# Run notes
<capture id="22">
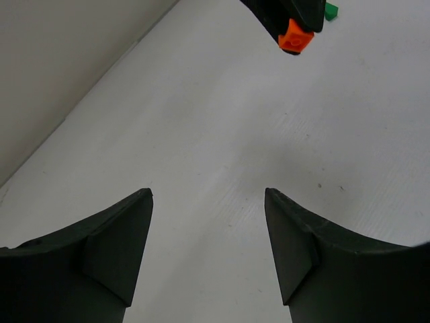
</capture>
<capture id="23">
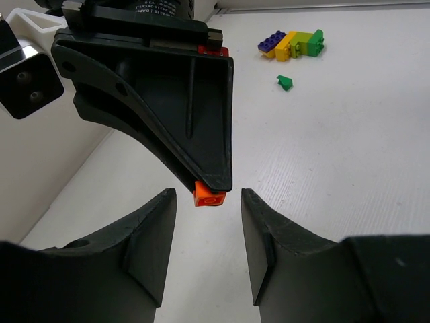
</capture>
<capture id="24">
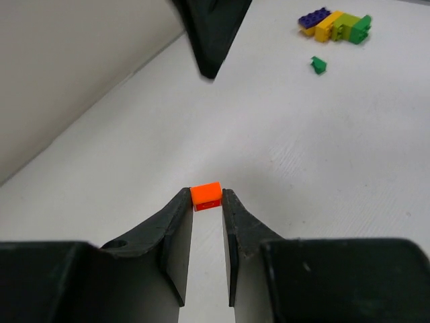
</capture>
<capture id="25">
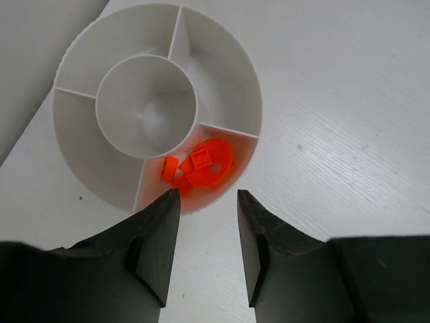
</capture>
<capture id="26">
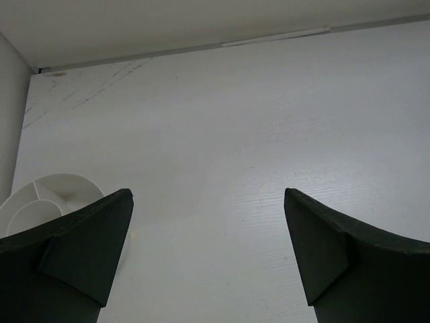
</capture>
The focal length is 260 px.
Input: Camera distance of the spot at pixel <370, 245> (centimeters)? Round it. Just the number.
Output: 7
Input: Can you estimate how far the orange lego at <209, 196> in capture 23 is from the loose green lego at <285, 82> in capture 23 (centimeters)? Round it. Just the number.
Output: 44
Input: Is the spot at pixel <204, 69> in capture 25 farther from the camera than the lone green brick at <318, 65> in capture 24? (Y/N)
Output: N
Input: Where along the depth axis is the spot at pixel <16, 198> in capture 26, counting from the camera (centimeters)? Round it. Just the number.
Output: 32
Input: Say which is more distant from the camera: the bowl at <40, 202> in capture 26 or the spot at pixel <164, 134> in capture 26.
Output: spot at pixel <164, 134> in capture 26
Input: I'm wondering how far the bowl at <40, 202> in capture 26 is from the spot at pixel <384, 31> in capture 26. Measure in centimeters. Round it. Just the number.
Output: 68
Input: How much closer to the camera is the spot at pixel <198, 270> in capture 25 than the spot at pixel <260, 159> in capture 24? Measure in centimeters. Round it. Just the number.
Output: 14
